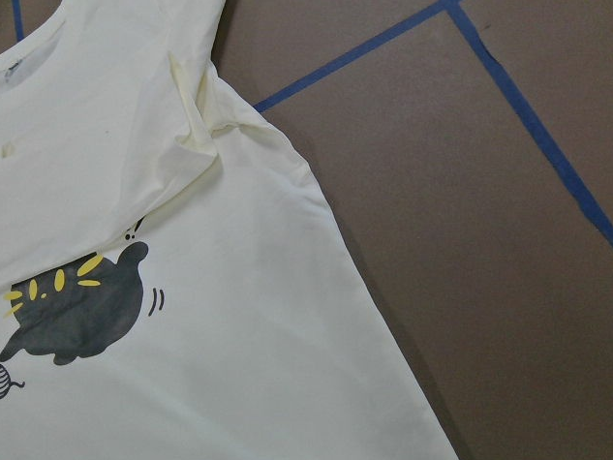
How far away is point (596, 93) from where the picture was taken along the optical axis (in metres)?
0.288

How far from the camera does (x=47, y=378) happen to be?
1.191 feet

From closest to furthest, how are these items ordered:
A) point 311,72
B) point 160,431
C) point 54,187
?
point 160,431
point 311,72
point 54,187

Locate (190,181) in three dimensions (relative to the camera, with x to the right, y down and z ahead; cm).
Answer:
(-9.6, -4.0, 36.8)

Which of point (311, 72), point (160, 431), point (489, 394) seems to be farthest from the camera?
point (311, 72)

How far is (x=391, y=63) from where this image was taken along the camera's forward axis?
34.2 cm

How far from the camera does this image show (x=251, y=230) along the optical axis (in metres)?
0.341

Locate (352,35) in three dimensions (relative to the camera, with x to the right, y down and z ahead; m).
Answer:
(0.037, -0.157, 0.362)

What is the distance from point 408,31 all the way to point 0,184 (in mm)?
412

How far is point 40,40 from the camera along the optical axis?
1.622 ft

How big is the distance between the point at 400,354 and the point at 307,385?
65 millimetres

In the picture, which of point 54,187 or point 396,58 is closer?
point 396,58

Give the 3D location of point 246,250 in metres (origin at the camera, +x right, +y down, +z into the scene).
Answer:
(-0.045, 0.015, 0.337)

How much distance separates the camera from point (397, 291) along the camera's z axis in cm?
29.6

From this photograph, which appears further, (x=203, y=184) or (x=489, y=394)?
(x=203, y=184)

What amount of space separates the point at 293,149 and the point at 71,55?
0.966 feet

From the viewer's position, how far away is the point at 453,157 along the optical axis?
1.006 feet

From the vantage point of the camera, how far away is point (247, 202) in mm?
349

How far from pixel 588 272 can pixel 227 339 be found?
0.237 meters

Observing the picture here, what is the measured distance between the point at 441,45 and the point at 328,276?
0.191m

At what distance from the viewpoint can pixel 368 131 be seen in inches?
13.12

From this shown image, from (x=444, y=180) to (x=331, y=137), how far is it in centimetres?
9.1

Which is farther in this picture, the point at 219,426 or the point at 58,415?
the point at 58,415
